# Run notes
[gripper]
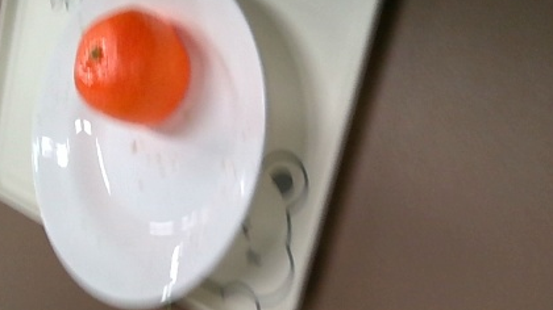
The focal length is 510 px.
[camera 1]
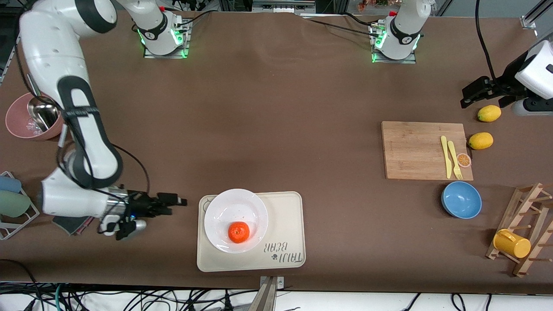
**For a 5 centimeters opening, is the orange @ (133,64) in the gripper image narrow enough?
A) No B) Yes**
A) No

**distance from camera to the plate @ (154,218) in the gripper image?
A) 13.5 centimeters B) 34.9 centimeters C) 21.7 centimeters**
B) 34.9 centimeters

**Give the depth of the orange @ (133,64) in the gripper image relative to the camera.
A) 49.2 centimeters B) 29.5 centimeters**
B) 29.5 centimeters

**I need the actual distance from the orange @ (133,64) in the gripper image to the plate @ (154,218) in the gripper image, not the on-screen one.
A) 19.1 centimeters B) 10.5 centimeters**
B) 10.5 centimeters

